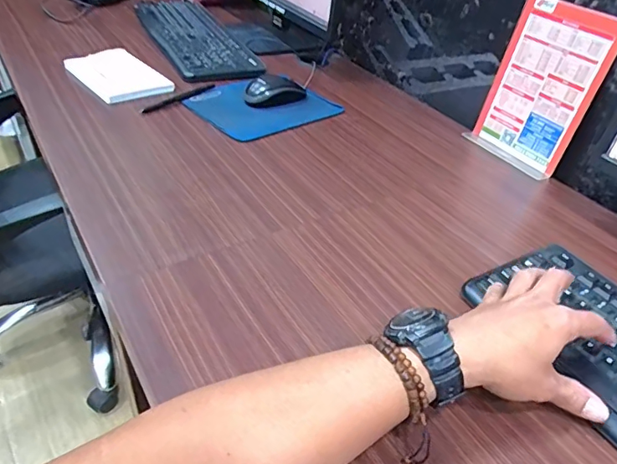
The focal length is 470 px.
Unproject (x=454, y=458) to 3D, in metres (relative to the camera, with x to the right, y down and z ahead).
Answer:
(0.104, 0.163, 0.331)

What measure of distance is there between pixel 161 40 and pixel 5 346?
906 mm

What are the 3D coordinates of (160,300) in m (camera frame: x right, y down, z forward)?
(-0.131, 0.061, 0.425)

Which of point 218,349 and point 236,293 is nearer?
point 218,349

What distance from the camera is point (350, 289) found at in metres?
0.458

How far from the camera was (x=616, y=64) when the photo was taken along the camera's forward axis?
0.588 meters

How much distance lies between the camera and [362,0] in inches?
38.22

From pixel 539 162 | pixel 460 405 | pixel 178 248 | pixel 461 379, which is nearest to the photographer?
pixel 461 379

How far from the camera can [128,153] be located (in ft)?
2.007

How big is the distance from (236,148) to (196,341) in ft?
1.089

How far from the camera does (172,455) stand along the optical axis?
253 millimetres

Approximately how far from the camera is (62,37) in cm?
96.8

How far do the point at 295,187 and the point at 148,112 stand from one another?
0.293 metres

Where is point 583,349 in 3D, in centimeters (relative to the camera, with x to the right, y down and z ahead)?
(23.6, 10.1, 39.5)

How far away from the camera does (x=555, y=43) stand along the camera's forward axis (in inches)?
25.12

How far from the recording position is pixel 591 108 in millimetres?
625

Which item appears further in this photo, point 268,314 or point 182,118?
point 182,118

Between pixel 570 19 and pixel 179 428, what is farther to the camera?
pixel 570 19

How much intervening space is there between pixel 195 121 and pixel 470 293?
476 millimetres

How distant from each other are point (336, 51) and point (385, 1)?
0.177 meters

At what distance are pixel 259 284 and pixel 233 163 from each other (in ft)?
0.721

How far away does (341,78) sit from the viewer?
0.923m

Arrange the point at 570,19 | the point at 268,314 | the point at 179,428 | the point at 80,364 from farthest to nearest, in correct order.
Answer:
the point at 80,364
the point at 570,19
the point at 268,314
the point at 179,428
